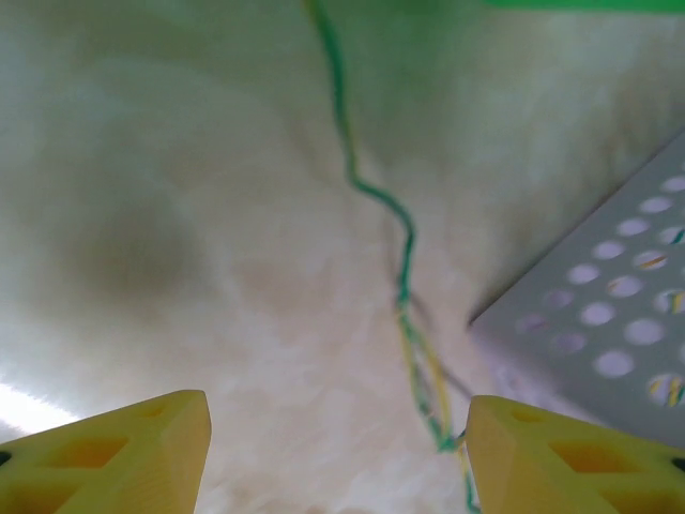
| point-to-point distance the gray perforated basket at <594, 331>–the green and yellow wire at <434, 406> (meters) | 0.071 |
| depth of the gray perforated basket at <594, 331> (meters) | 0.132 |
